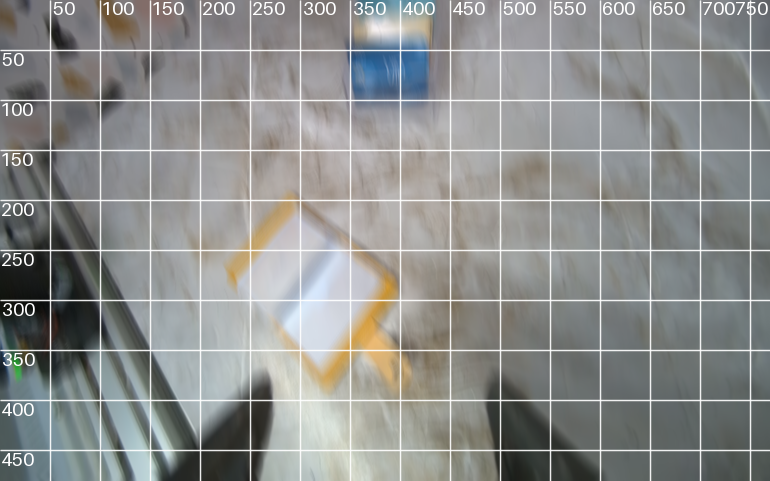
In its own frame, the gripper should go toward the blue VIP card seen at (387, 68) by 1.3 centimeters to the right and 10.9 centimeters up.
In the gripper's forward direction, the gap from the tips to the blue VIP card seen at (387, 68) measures 28.3 centimeters.
